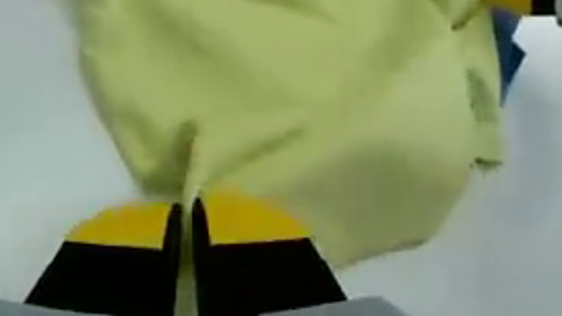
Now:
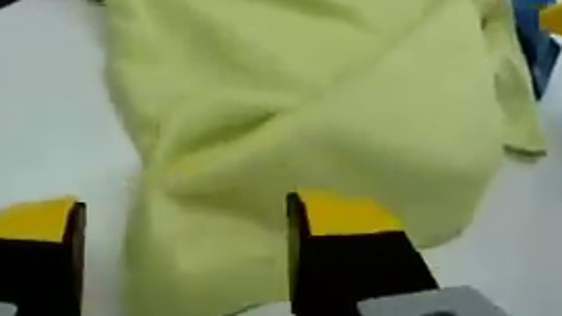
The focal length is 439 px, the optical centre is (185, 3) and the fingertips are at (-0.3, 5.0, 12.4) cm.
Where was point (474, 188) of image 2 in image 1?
[441, 198]
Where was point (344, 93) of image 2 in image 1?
[312, 92]
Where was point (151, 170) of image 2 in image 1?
[130, 164]
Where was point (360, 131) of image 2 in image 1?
[330, 133]
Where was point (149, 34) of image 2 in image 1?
[121, 22]
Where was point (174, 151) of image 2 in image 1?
[151, 145]
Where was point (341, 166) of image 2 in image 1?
[314, 171]
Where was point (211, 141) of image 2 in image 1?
[183, 136]
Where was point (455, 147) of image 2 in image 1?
[421, 155]
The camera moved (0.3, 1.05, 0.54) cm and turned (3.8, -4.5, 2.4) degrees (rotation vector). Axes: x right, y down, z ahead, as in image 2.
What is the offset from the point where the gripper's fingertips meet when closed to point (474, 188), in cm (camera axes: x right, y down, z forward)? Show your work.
Match in image 1: (441, 198)
Lens distortion: too large to triangulate
Estimated depth ≈ 15.7 cm
Right of the camera ≈ 13.4 cm
Down from the camera ≈ 8.6 cm
Offset = (right, down, depth) - fingertips = (13.4, 8.6, 15.7) - (-0.3, 5.0, 12.4) = (13.7, 3.6, 3.3) cm
If I closed now, would that point be between the fingertips? no
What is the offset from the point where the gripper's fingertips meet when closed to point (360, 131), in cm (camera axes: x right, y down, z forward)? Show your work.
Match in image 1: (330, 133)
Lens distortion: too large to triangulate
Estimated depth ≈ 15.3 cm
Right of the camera ≈ 6.7 cm
Down from the camera ≈ 4.9 cm
Offset = (right, down, depth) - fingertips = (6.7, 4.9, 15.3) - (-0.3, 5.0, 12.4) = (7.0, -0.1, 2.9) cm
If I closed now, would that point be between the fingertips? no
